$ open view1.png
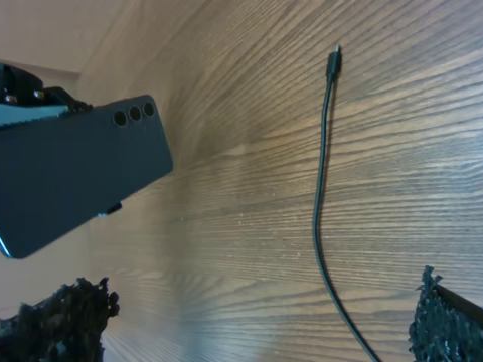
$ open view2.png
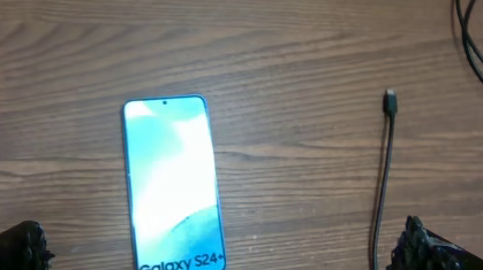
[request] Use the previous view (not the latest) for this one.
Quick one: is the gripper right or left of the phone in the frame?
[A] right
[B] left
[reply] [A]
